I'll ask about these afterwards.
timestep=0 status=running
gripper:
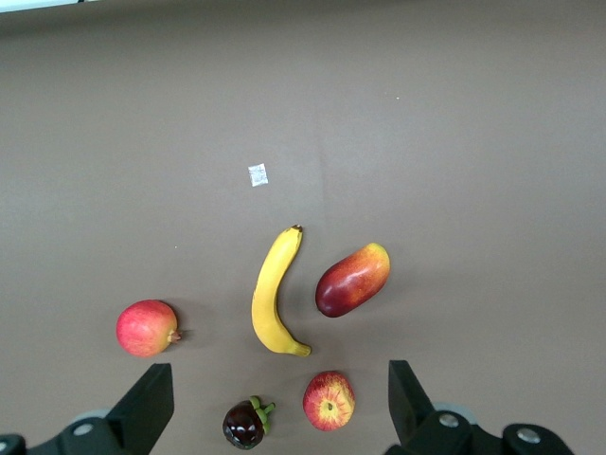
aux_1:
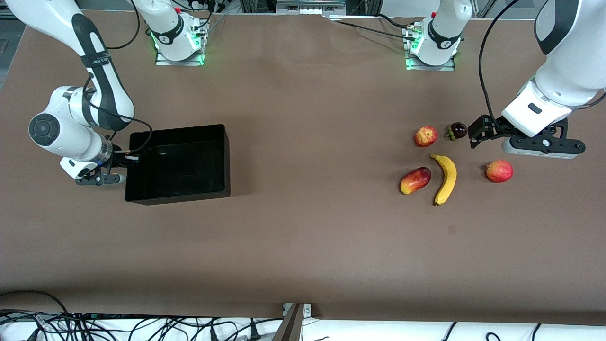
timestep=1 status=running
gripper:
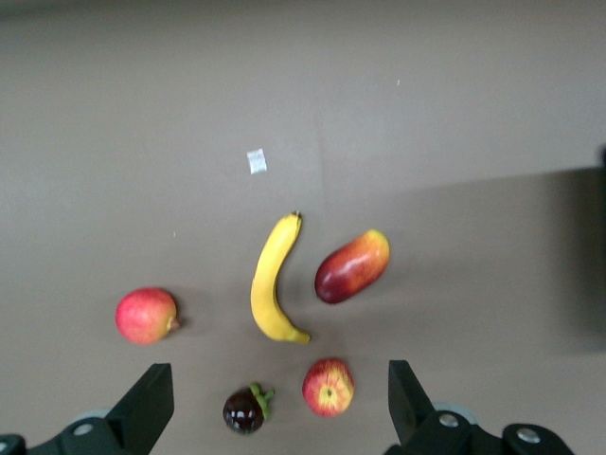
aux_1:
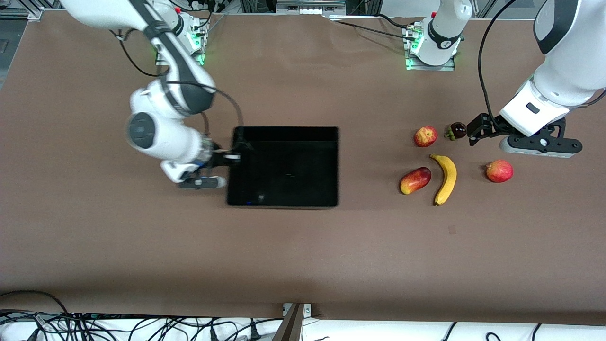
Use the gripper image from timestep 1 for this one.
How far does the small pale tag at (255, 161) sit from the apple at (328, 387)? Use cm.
32.8cm
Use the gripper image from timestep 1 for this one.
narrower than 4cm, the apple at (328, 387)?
No
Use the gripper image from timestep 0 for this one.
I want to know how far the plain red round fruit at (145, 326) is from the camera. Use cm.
48.8cm
